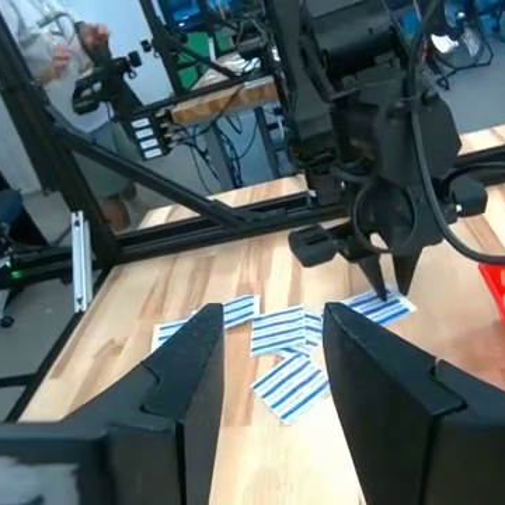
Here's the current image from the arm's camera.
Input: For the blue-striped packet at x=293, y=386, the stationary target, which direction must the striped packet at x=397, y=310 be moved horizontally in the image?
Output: Left
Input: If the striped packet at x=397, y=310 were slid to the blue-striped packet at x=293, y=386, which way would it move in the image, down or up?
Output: Down
